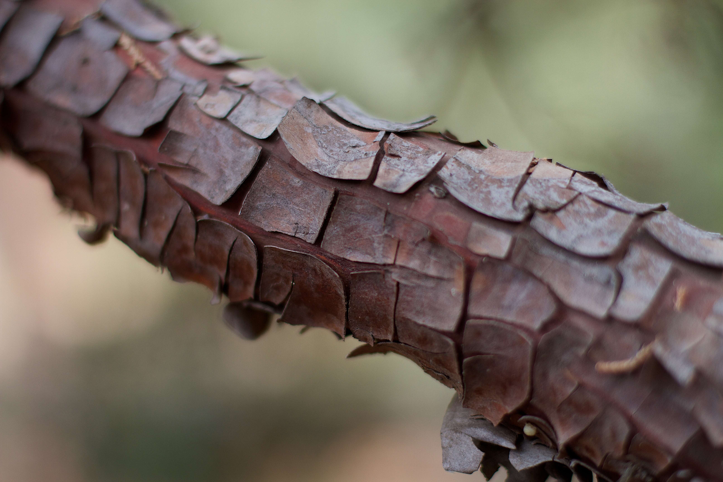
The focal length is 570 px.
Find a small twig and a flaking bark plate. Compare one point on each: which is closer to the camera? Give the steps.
Small twig: at (625, 363), depth ~ 6.4 cm
Flaking bark plate: at (372, 121), depth ~ 8.6 cm
Compare the depths: 6.4 < 8.6
Answer: small twig
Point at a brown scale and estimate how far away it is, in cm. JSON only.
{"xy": [207, 152], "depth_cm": 8.2}
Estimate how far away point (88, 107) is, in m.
0.09
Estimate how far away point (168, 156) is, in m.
0.08
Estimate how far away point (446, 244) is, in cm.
7.1
